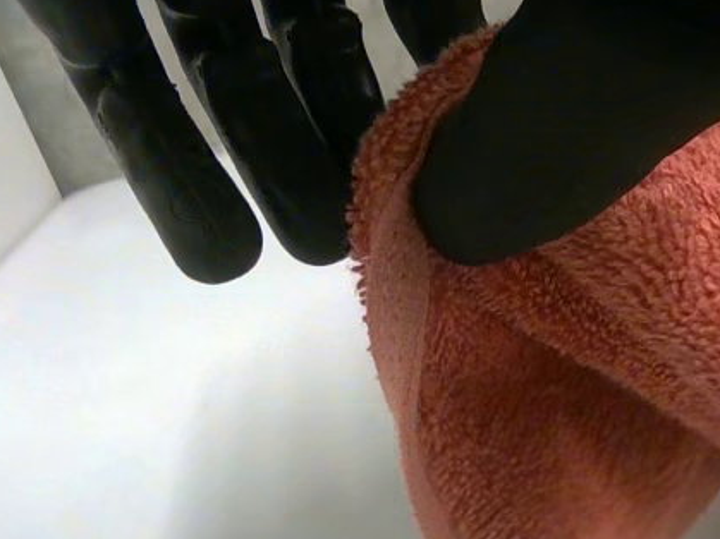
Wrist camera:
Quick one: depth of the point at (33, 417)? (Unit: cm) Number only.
33

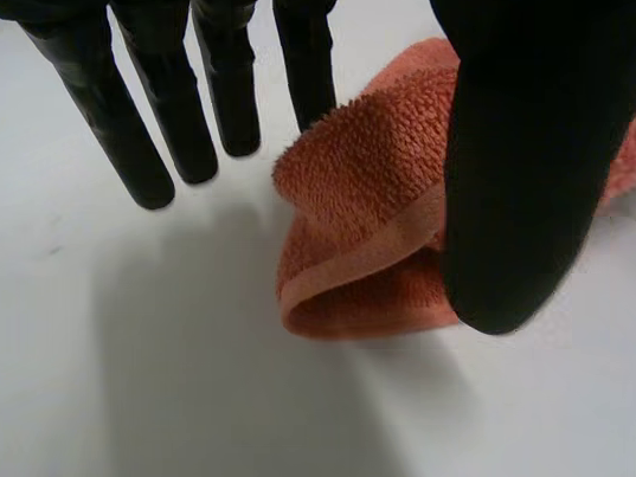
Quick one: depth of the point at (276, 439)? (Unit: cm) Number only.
13

